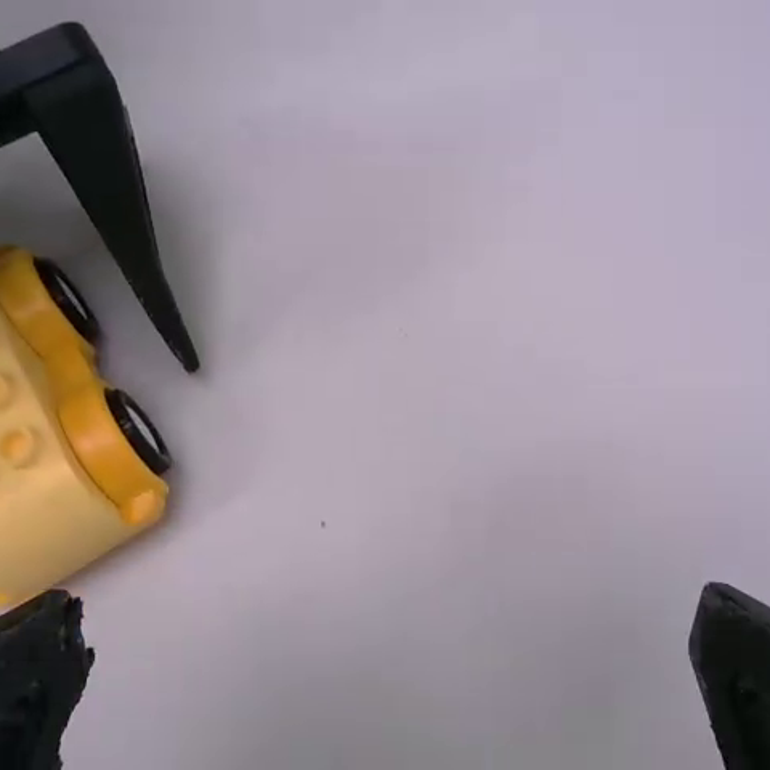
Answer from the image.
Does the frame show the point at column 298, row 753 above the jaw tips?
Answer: no
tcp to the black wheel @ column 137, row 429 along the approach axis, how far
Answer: ~71 millimetres
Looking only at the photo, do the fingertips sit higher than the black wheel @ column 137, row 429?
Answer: no
